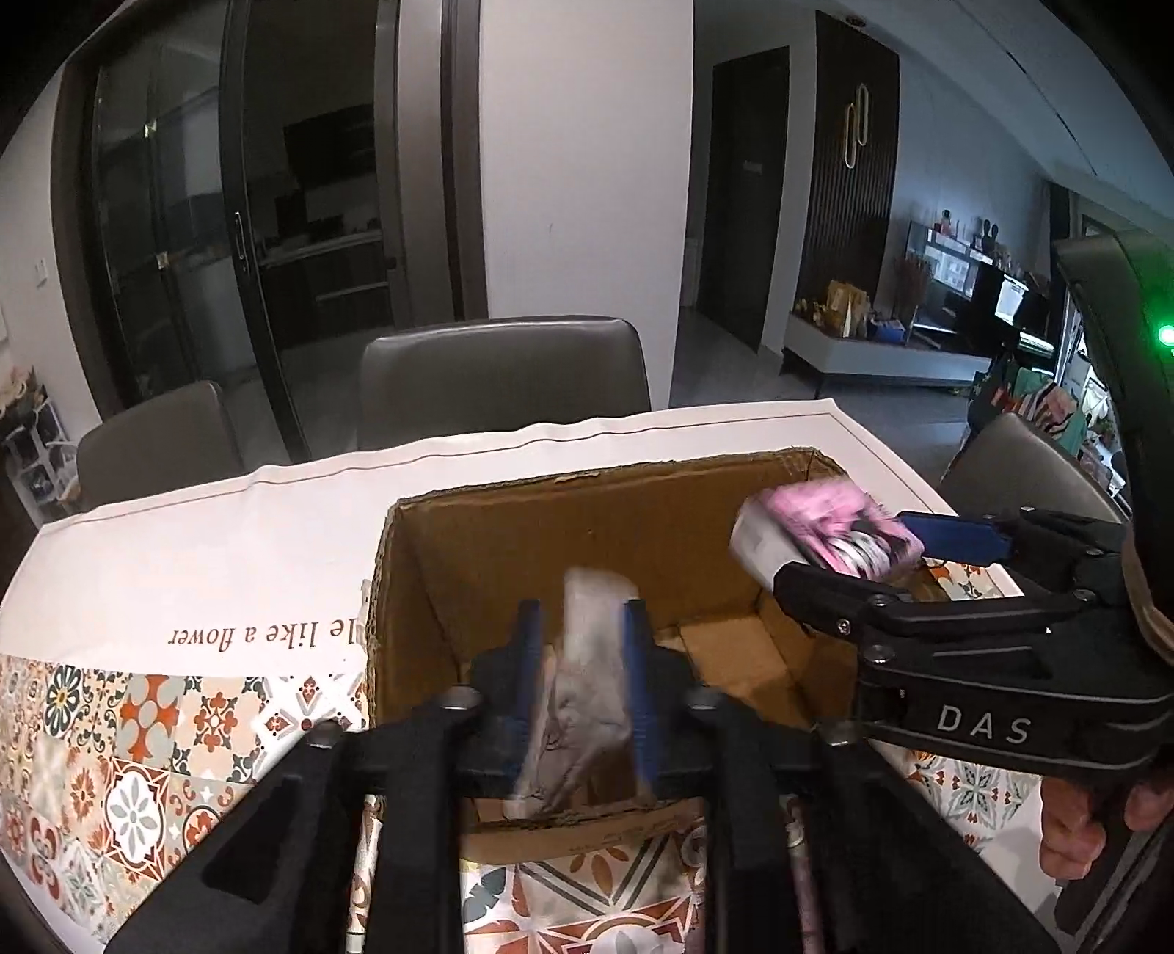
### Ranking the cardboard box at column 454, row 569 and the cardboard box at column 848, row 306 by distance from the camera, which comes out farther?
cardboard box at column 848, row 306

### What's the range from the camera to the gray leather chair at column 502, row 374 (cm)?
53.0

